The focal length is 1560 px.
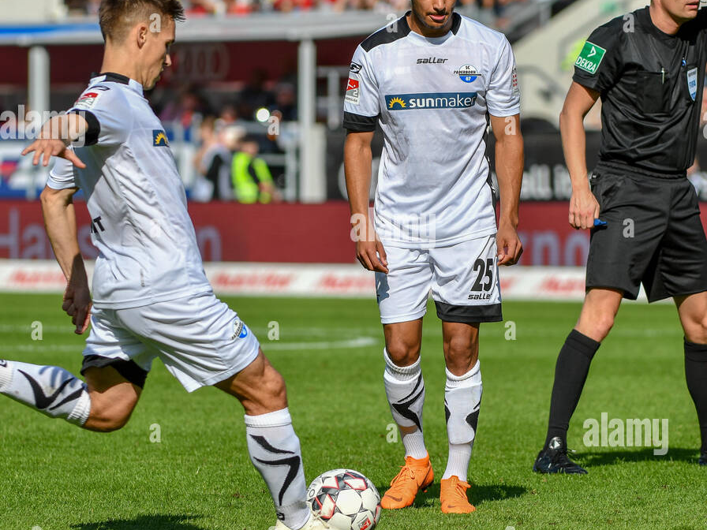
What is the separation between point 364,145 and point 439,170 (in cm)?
37

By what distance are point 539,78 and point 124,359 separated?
18.6 metres

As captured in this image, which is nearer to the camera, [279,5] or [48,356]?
[48,356]

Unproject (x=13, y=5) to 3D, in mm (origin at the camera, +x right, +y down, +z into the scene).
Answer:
(-6230, -4745, 28763)

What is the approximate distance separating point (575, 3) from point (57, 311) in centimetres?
1071

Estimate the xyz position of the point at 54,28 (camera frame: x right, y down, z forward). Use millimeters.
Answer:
(-4863, -3839, 25508)

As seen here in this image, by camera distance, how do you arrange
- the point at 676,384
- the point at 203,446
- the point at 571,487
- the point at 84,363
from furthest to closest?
the point at 676,384 → the point at 203,446 → the point at 571,487 → the point at 84,363

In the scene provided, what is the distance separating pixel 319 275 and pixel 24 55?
11128 millimetres

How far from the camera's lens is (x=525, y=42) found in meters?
24.2

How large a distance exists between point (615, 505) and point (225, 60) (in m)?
20.8

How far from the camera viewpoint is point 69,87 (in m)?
27.1

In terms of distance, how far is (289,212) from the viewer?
20090mm

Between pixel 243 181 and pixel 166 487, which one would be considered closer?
pixel 166 487

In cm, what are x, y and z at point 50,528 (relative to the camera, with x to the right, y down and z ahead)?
(-119, 104, 619)

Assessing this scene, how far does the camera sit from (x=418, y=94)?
6585mm

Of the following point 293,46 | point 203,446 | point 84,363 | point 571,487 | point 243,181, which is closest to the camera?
point 84,363

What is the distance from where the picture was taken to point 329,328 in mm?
15565

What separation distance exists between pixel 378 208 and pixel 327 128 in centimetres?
1502

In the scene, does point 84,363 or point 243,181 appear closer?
point 84,363

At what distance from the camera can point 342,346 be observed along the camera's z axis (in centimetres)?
1387

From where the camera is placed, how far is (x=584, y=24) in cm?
2397

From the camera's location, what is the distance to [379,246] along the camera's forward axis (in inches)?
263

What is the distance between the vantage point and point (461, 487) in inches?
261
